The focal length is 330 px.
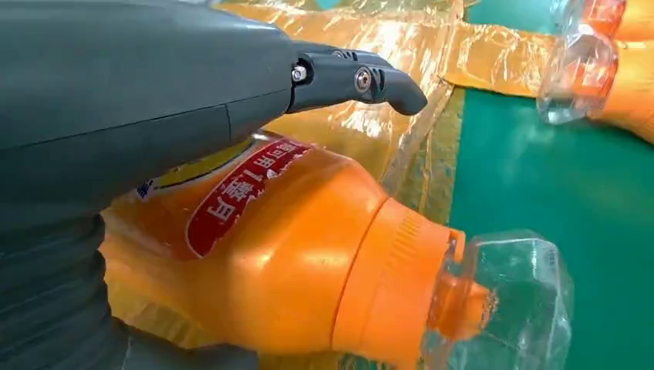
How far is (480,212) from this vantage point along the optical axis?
158 millimetres

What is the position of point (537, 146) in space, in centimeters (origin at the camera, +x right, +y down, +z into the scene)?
(11.7, -2.3, 18.7)

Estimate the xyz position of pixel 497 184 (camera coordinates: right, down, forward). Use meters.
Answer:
(0.085, -0.001, 0.169)

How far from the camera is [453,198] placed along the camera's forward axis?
164 millimetres

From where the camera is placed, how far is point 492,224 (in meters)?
0.153

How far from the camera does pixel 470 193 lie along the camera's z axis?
0.166 meters

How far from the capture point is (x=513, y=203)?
6.32 inches

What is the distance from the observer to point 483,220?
15.6 centimetres

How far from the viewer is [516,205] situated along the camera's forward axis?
16.0cm

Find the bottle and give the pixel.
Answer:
(308,263)

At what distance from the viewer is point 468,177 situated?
6.80 inches
